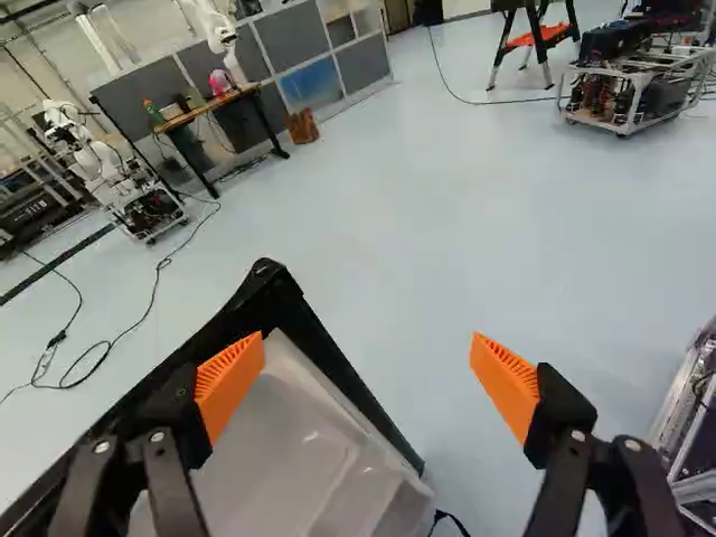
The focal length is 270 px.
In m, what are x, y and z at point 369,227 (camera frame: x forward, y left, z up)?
(1.644, -0.007, 0.315)

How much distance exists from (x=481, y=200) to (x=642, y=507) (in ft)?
5.354

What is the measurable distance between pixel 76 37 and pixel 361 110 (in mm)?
4028

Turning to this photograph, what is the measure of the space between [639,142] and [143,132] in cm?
391.4

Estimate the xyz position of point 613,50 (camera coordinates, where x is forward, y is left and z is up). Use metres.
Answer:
(1.497, -1.439, 1.341)

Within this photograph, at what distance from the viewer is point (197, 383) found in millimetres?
126

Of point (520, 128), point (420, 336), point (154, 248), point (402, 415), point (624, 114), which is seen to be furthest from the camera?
point (154, 248)

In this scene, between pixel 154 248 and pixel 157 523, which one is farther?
pixel 154 248

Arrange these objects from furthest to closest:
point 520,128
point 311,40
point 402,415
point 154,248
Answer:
point 311,40
point 154,248
point 520,128
point 402,415

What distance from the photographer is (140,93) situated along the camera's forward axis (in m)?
2.386

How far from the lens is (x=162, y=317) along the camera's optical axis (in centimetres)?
162.0

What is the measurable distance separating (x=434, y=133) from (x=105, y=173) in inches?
104.15

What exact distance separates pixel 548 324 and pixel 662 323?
32.8 cm

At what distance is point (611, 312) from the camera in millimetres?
903

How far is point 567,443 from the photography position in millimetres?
100

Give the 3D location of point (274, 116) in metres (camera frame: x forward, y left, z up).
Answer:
(3.152, 1.113, 1.920)

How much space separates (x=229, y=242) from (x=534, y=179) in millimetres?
2088

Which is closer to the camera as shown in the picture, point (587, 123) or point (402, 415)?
point (402, 415)

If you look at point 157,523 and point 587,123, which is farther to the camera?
point 587,123

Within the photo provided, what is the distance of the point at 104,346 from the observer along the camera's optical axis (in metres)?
1.582

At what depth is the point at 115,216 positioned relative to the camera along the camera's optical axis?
2257 millimetres

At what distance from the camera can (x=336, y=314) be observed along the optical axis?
48.89 inches

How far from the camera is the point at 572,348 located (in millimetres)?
860
